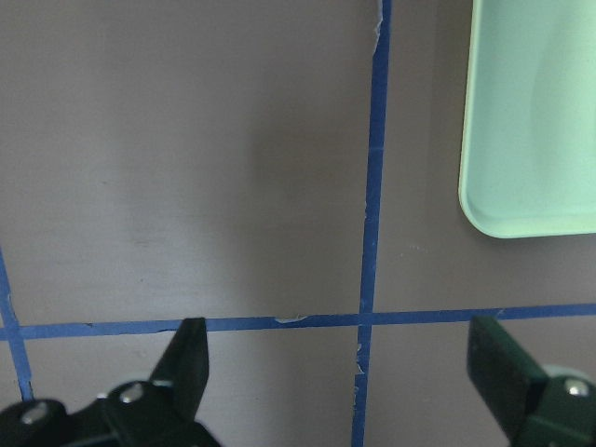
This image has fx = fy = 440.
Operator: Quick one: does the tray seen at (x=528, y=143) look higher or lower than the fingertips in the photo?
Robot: higher
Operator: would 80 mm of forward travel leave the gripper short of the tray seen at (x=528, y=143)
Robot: yes
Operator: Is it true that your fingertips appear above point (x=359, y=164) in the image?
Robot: no
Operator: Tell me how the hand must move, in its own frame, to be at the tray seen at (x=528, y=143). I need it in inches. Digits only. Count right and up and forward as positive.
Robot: [+5.1, +2.5, +5.5]
